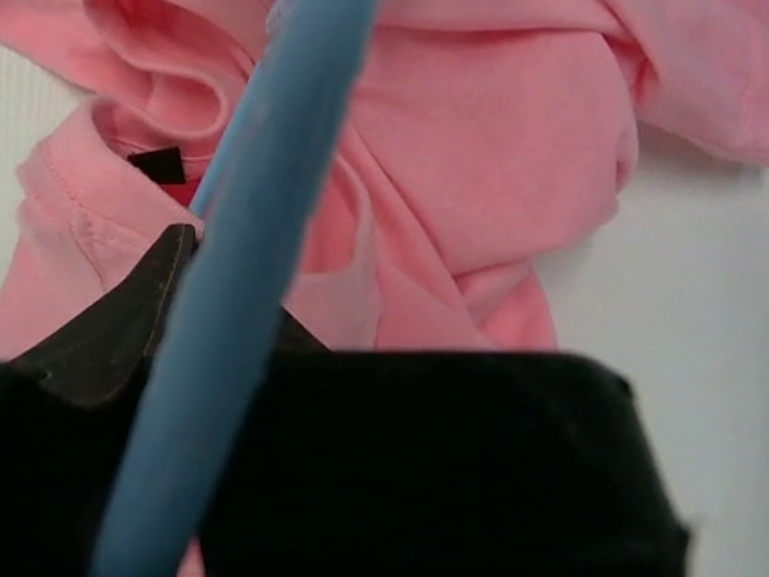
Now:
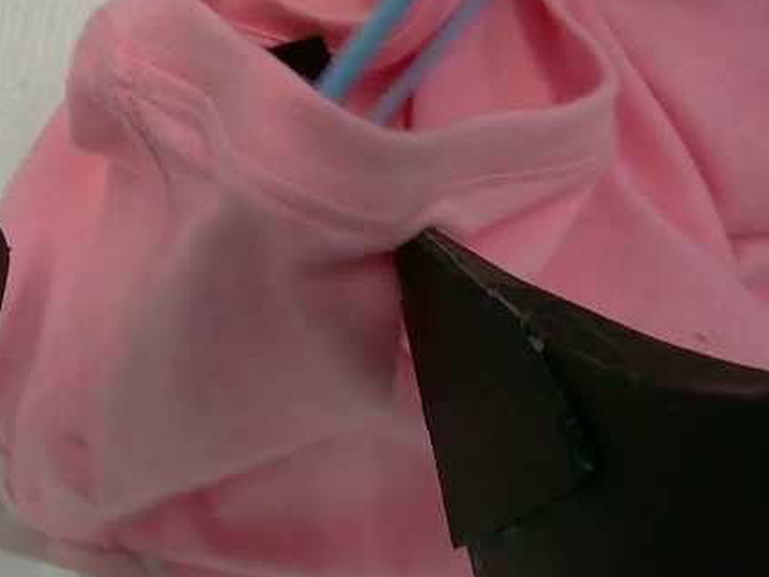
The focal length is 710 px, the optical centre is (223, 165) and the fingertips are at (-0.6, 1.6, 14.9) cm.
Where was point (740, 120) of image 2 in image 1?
[445, 192]
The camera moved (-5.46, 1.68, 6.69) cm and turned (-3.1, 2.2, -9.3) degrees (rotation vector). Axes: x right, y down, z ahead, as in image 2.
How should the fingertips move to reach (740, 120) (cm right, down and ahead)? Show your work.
In image 1: (445, 192)
Lens distortion: small
With the camera's turn undone = (445, 192) rotated by (3.1, -2.2, 9.3) degrees = (411, 187)
Disparity in x = 411 - 740 = -329 px
Pixels from centre = 411 - 223 = 188 px
Depth = (focal length * move right - pixels from centre * move ahead) / disparity = (710 * (-5.46) - 188 * 6.69) / (-329) = (-3876.6 - 1257.72) / (-329) = -5134.32 / (-329) = 15.6 cm
Right of the camera = (x - centre x) * depth / focal length = (740 - 223) * 15.6 / 710 = 11.4 cm
Down from the camera = (y - centre y) * depth / focal length = (120 - 165) * 15.6 / 710 = -1.0 cm
Offset = (right, down, depth) - fingertips = (11.4, -1.0, 15.6) - (-0.6, 1.6, 14.9) = (12.0, -2.6, 0.7) cm
If I closed now, would that point be between the fingertips? no
